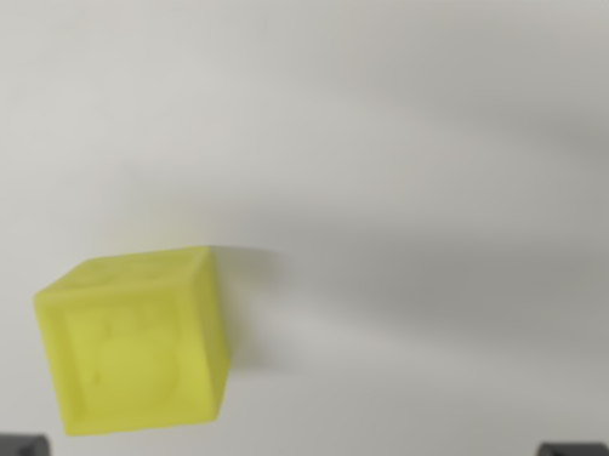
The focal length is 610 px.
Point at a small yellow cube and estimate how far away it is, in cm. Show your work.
Position in the image: (131, 321)
Opposite edges: (46, 352), (223, 331)
Size in the image = √((223 − 46)² + (352 − 331)²) = 178 px
Actual size ≈ 6.8 cm
Depth = focal length × actual size / size in the image = 610 × 6.8 / 178 = 23.3 cm
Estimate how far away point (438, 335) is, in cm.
26.8
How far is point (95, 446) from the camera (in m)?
0.280
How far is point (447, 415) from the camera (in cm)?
27.8
